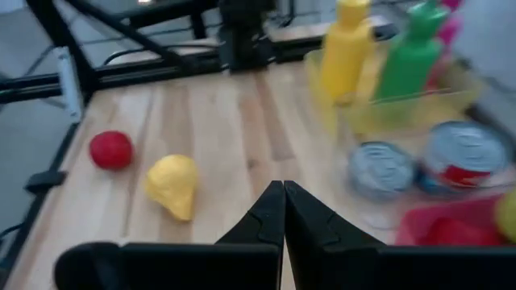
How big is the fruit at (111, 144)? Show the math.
Physical span ≈ 6.2 cm
Opposite edges: (111, 130), (111, 169)
Apparent span = 169 − 130 = 39 px
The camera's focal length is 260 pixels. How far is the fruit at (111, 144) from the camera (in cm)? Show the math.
Depth = focal length × physical span ÷ apparent span = 260 × 6.2 ÷ 39 = 41.3 cm
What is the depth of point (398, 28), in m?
0.654
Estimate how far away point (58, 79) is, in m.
0.616
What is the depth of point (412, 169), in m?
0.361
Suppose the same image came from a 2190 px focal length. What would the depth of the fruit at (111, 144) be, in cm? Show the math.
Depth = focal length × physical span ÷ apparent span = 2190 × 6.2 ÷ 39 = 348.2 cm
